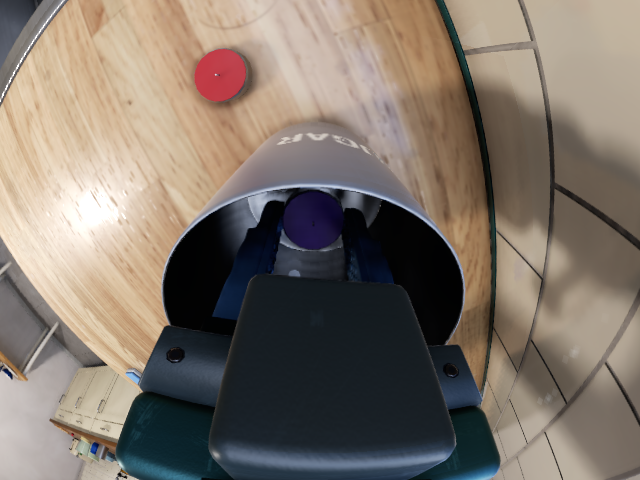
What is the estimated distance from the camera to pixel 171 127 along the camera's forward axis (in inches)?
6.80

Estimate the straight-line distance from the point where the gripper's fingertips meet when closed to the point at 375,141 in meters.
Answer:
0.07

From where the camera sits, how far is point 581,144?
76 mm

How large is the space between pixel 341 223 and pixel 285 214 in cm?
3.3

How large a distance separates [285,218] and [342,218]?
0.109ft

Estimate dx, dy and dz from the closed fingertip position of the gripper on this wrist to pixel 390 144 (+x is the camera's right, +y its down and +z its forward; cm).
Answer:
(5.5, -5.5, 1.6)

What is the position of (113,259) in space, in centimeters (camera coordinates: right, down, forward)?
(-22.4, 2.1, 23.5)

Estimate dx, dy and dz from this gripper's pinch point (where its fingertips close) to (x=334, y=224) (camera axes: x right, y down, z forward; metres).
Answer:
(0.013, 0.006, -0.008)

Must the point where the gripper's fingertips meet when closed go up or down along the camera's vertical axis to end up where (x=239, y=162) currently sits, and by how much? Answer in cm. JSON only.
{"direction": "up", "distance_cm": 4.3}

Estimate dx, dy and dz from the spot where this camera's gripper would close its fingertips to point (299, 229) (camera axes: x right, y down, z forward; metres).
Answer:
(-0.008, 0.008, -0.008)

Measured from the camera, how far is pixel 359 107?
0.17m

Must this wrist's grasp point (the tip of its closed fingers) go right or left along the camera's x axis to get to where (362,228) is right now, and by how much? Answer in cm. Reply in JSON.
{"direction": "right", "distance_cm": 2.7}

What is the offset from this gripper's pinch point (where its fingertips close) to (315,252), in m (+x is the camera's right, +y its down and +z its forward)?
(0.000, 0.025, 0.057)

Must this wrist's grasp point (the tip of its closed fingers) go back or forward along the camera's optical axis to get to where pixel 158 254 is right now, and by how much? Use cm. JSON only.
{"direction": "forward", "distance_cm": 6.3}

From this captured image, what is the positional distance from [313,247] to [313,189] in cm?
3.5

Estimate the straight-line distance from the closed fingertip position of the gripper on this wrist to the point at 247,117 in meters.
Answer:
0.09

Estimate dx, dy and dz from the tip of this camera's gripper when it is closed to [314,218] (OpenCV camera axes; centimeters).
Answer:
(0.1, 0.2, -1.0)

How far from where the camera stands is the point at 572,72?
6.1cm

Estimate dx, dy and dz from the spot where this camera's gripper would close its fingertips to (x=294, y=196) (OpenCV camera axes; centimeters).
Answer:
(-1.1, -1.0, -1.4)

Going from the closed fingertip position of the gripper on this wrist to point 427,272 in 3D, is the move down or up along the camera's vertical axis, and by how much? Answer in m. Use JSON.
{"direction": "down", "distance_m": 0.030}
